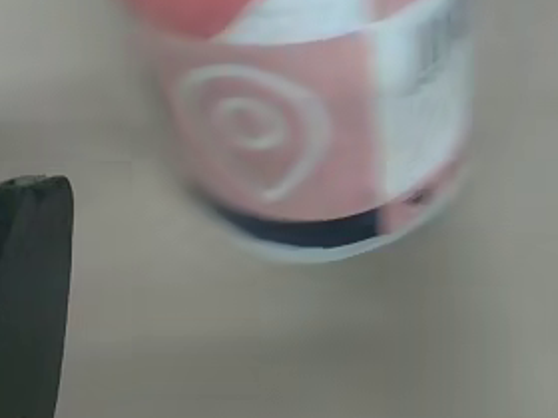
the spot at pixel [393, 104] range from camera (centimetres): 11.9
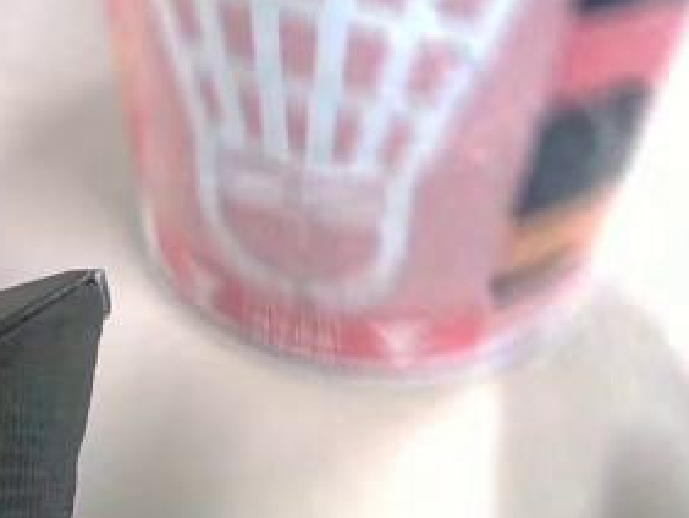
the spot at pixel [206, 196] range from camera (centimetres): 9.9
